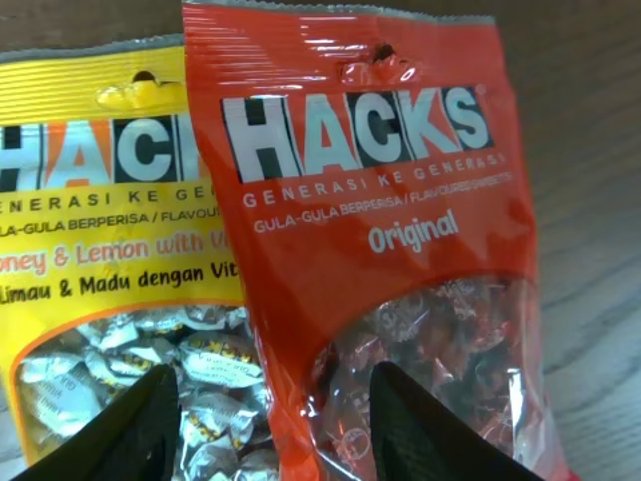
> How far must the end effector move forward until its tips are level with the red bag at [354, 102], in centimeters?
The red bag at [354, 102]: 5.2 cm.
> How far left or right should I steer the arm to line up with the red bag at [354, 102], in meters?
0.023 m right, roughly.
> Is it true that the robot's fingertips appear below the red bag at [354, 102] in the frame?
Yes.
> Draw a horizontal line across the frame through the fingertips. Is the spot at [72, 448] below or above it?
The spot at [72, 448] appears below the fingertips in the frame.
